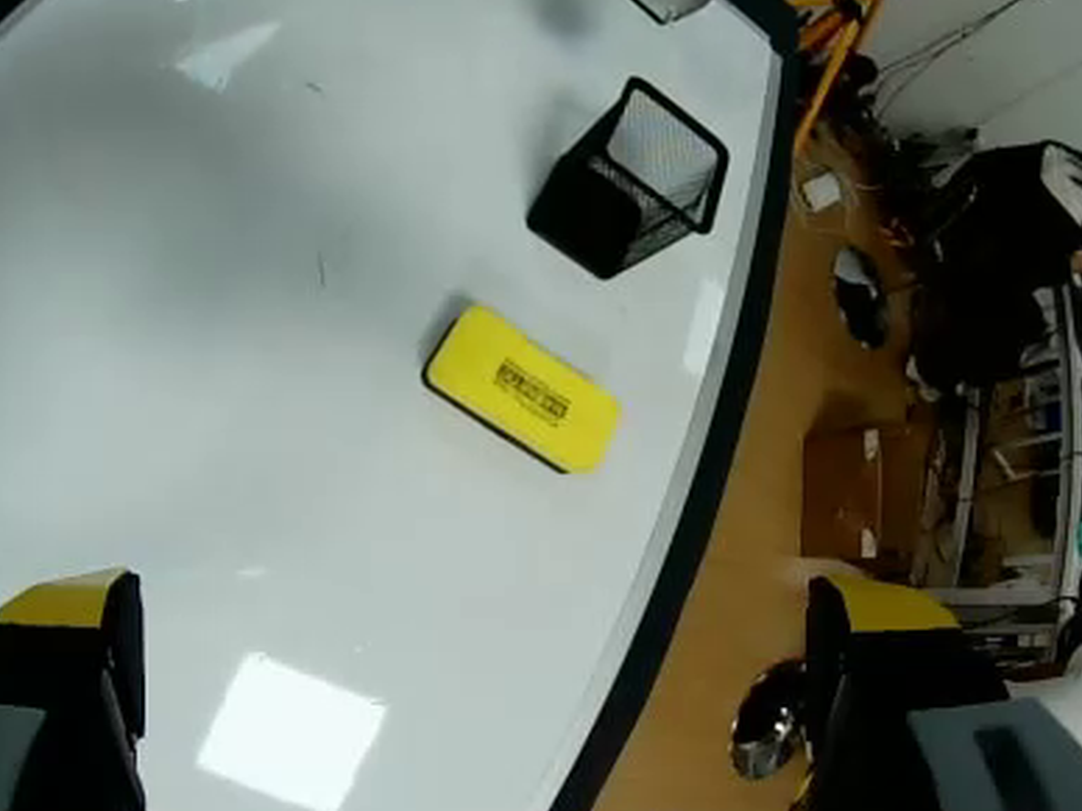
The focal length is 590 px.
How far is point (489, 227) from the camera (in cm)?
36.5
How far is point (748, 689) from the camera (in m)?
1.23
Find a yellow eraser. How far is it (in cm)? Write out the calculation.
Pixel: (489, 366)
Opposite edges: (444, 337), (606, 446)
Apparent size = sqrt((606 - 444)**2 + (446 - 337)**2) = 195 px
Physical size ~ 11.1 cm
Distance = focal length * physical size / apparent size = 590 * 11.1 / 195 = 33.6 cm
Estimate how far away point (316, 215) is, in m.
0.33
